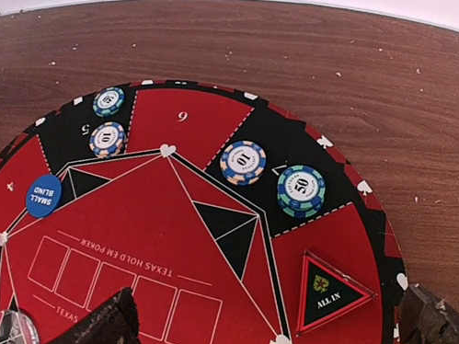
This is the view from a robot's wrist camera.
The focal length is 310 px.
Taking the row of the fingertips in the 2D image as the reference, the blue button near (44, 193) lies above it.
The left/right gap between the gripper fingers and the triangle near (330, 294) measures 5 centimetres right.
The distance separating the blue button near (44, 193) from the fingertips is 28 centimetres.
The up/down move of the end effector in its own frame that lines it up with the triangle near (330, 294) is 10 centimetres down.
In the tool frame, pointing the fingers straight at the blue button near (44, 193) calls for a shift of 23 centimetres left and 6 centimetres down.
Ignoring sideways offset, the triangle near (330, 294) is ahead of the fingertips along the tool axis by 9 centimetres.
